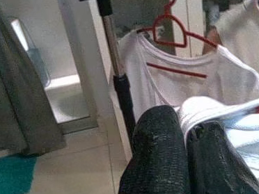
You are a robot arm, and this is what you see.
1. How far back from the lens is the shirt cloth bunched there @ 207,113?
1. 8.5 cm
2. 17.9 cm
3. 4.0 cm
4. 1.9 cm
1
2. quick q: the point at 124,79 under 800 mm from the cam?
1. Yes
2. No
1
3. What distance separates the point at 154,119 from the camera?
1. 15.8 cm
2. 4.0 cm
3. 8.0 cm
3
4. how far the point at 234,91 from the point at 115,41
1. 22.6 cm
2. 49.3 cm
1
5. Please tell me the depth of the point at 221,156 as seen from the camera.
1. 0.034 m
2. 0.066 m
2
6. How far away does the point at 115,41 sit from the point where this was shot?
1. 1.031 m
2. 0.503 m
2
